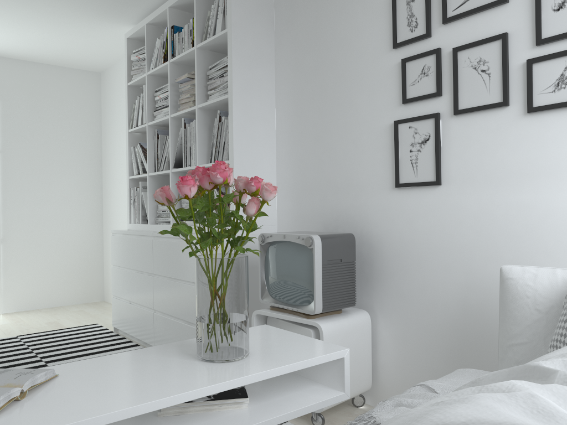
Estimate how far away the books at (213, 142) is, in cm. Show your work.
Edge pixels: (216, 117), (211, 163)
Actual span ≈ 28.6 cm
Span in pixels = √((216 - 211)² + (163 - 117)²) = 46 px
Focal length ≈ 490 px
Depth = focal length · actual span / span in pixels = 490 · 28.6 / 46 = 304.7 cm
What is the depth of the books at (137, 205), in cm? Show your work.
Edge pixels: (136, 187), (136, 223)
Actual span ≈ 29.9 cm
Span in pixels = 223 - 187 = 36 px
Depth = focal length · actual span / span in pixels = 490 · 29.9 / 36 = 407.0 cm
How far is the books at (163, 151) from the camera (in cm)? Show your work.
Edge pixels: (164, 135), (162, 170)
Actual span ≈ 26.6 cm
Span in pixels = √((164 - 162)² + (170 - 135)²) = 35 px
Depth = focal length · actual span / span in pixels = 490 · 26.6 / 35 = 372.4 cm
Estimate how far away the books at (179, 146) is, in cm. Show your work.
Edge pixels: (180, 128), (180, 168)
Actual span ≈ 27.2 cm
Span in pixels = 168 - 128 = 40 px
Depth = focal length · actual span / span in pixels = 490 · 27.2 / 40 = 333.2 cm
